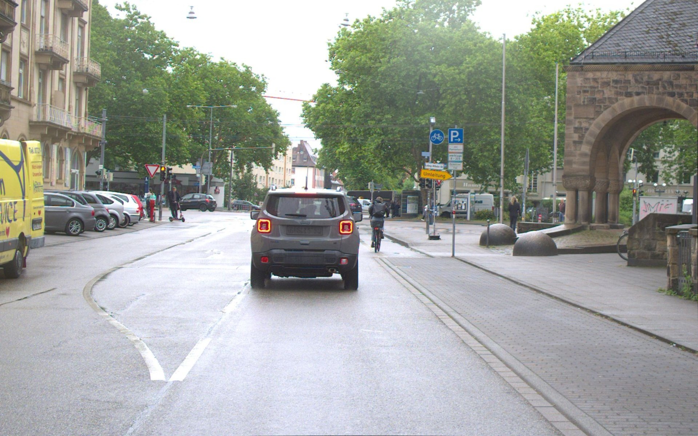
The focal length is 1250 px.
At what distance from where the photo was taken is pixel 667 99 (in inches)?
1828

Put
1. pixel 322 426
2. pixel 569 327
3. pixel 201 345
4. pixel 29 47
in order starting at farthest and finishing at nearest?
pixel 29 47 > pixel 569 327 > pixel 201 345 > pixel 322 426

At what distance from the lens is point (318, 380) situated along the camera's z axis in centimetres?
1024

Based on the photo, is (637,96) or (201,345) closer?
(201,345)

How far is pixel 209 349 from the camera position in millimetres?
12195

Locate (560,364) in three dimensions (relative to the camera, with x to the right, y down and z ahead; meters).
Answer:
(1.95, 1.38, 11.41)

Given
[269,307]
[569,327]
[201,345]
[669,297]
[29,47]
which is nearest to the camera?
[201,345]

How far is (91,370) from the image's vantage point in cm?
1062

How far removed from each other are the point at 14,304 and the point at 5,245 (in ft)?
12.7

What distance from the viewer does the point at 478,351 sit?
12.5 meters

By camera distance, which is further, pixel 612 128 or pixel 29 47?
pixel 29 47

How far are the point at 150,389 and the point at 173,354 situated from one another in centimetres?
200

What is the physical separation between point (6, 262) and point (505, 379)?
11871 mm

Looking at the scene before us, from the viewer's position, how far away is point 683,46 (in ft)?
153

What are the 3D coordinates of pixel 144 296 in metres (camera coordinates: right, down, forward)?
(-2.95, 1.20, 18.14)

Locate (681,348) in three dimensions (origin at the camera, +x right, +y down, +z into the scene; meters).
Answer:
(3.56, 1.42, 13.24)

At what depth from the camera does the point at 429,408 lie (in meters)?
9.07

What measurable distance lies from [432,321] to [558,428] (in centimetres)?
698

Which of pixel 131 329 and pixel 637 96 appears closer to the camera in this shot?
pixel 131 329

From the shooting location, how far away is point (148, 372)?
10659 mm

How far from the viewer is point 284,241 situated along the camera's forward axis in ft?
64.8

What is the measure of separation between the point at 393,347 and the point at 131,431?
505 cm

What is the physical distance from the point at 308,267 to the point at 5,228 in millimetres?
4940
